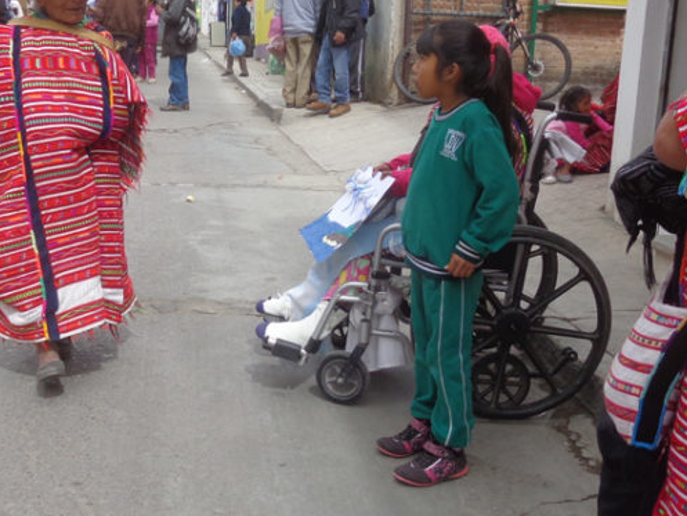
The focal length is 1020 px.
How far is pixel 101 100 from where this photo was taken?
166 inches

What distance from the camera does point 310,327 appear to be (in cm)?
422

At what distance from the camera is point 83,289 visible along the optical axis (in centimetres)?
432

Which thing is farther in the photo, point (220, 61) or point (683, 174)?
point (220, 61)

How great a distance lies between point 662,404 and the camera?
199 centimetres

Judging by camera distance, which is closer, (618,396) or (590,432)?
(618,396)

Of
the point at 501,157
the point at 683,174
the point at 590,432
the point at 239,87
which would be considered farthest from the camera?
the point at 239,87

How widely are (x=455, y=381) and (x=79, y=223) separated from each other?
5.93ft

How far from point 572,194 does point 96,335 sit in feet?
13.8

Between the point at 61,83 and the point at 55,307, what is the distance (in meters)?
0.91

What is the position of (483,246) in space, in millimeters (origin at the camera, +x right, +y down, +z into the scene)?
(440, -35, 3182)

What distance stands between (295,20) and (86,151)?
32.0 ft

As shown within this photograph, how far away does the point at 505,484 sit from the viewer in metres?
3.56

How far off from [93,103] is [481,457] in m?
2.10

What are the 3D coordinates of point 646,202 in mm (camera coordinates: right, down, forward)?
(611, -112, 2013)

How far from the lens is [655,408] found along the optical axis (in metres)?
2.00

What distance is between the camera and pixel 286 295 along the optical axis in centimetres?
451

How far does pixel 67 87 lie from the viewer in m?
4.14

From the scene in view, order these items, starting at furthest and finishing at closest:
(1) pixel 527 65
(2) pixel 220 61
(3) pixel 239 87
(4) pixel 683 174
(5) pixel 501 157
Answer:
(2) pixel 220 61
(3) pixel 239 87
(1) pixel 527 65
(5) pixel 501 157
(4) pixel 683 174

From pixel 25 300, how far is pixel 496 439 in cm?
198

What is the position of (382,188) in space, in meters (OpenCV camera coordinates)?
(0.15, -0.27, 3.95)

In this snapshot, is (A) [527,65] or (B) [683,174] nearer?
(B) [683,174]

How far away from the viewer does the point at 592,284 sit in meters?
3.94
